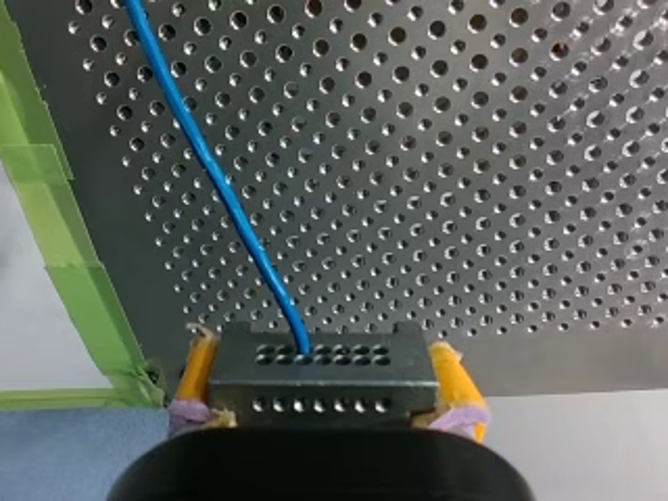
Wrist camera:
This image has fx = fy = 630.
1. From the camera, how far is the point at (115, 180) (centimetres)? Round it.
That's 39 cm.
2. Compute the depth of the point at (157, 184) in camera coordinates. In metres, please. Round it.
Depth: 0.39 m.
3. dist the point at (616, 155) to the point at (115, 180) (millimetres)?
roughly 297 mm
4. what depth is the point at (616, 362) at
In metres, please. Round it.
0.45 m from the camera.
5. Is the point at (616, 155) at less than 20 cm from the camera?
no
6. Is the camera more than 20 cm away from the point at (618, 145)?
yes
